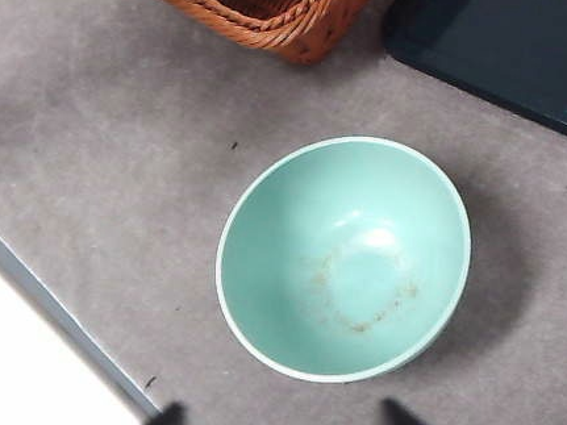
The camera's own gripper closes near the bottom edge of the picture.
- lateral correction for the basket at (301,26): Right: 12 millimetres.
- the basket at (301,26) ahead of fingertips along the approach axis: 238 millimetres.
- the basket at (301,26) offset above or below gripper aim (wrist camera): Up: 82 millimetres.
